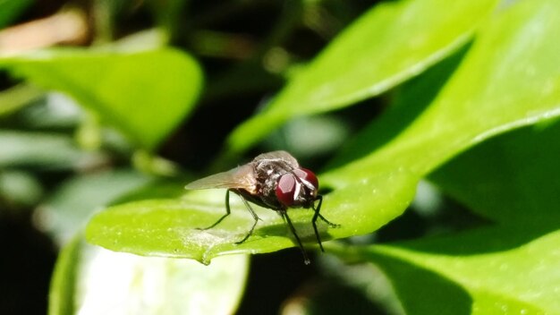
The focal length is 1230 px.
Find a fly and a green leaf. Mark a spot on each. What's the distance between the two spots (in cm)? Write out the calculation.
Fly: at (269, 191), depth ≈ 5.8 cm
Green leaf: at (268, 232), depth ≈ 5.4 cm
Difference in the image plane ≈ 0.2 cm
Depth difference = 5.8 - 5.4 = 0.4 cm
Straight-line distance = √(difference in the image plane² + depth difference²) = √(0.2² + 0.4²) = 0.4 cm
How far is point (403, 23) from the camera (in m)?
0.063
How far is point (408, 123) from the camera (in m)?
0.061
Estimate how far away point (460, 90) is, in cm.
5.9
